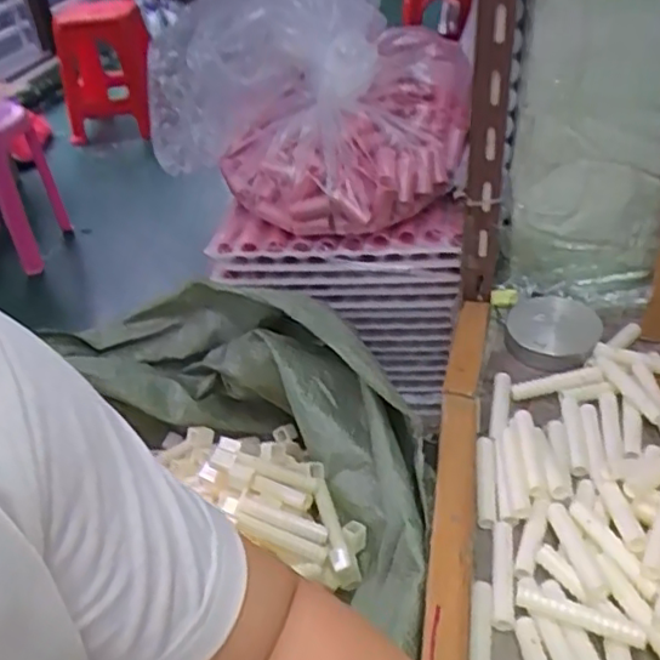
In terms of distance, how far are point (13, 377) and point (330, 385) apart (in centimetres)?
46.5

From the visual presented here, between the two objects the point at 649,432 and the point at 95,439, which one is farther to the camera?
the point at 649,432

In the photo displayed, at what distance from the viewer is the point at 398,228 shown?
0.77 meters

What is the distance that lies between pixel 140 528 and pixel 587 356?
0.47m

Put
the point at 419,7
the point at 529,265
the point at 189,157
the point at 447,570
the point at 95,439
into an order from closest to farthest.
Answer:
the point at 95,439 < the point at 447,570 < the point at 529,265 < the point at 189,157 < the point at 419,7

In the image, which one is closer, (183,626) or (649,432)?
(183,626)

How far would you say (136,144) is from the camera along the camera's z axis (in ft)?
8.98

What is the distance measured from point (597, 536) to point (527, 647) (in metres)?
0.09

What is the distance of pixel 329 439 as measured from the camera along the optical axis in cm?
67.9

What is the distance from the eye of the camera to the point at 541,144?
653 mm

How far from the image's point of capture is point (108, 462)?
0.27 metres

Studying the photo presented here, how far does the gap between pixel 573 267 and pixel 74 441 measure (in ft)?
2.02

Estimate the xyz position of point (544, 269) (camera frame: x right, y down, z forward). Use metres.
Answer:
(0.229, -0.064, 0.758)

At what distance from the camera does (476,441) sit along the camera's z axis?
0.57 m

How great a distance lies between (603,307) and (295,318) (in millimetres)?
327

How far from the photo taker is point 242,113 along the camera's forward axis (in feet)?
2.94

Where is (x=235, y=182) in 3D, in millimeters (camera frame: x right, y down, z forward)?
(-109, -171, 840)

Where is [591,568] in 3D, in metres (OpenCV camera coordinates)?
(0.175, 0.159, 0.467)

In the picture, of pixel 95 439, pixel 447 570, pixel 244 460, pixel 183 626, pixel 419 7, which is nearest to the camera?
pixel 95 439

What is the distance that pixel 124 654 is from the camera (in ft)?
0.95

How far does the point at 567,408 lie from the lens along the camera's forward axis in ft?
2.00

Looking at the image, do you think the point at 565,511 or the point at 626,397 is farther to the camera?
the point at 626,397

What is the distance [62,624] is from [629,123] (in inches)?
23.24
